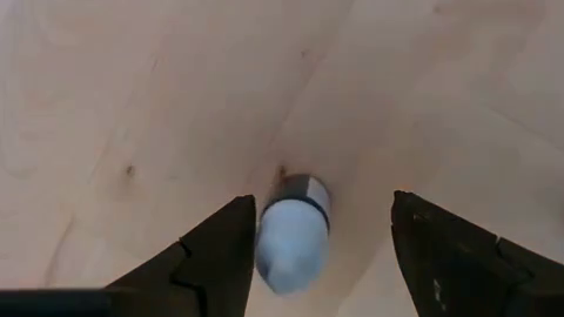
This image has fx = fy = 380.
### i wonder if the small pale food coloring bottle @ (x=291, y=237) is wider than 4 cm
no

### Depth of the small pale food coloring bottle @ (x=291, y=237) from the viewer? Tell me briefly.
The small pale food coloring bottle @ (x=291, y=237) appears at a camera distance of 3.4 in.

